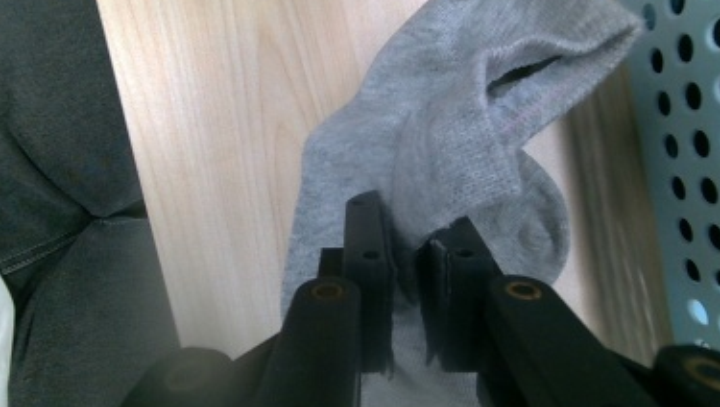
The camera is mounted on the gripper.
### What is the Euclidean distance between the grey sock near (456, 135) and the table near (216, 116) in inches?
~5.1 inches

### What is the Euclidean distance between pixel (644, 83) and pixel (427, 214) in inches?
~4.6 inches

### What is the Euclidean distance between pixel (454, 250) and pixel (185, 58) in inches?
~6.2 inches

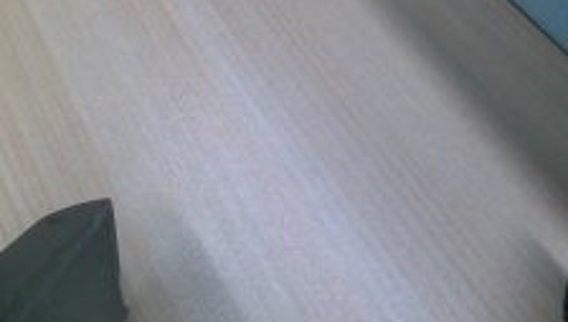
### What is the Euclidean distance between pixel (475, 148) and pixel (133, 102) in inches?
~3.0 inches

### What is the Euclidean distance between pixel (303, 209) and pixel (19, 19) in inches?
~3.5 inches

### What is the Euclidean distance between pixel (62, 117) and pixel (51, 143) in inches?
~0.3 inches

